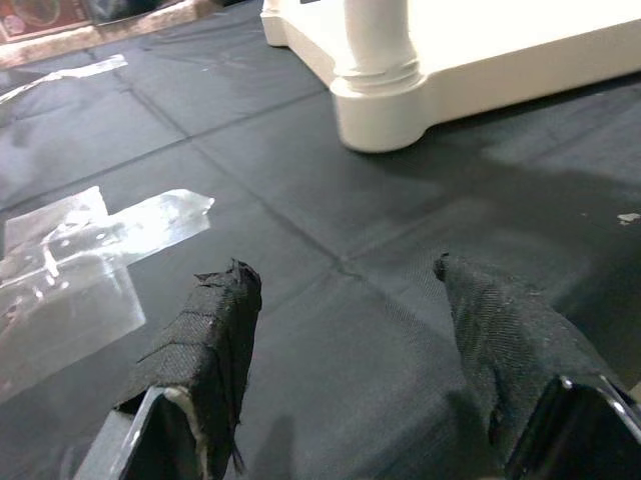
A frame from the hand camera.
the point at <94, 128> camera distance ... 36 cm.
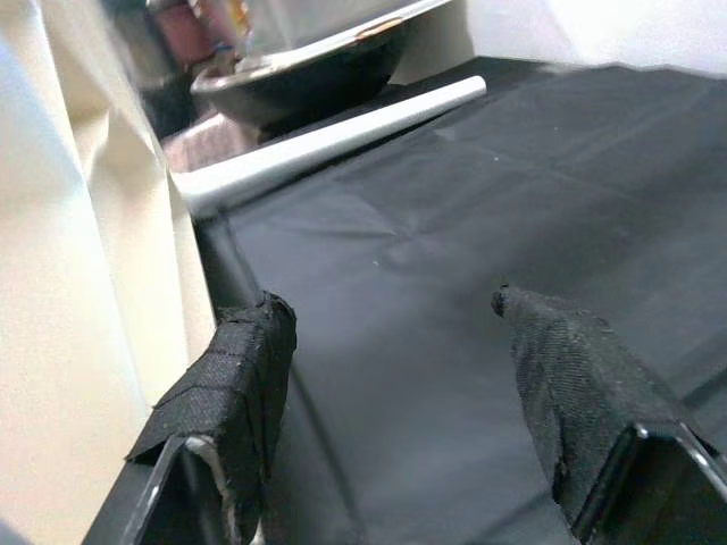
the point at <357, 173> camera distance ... 48 cm.
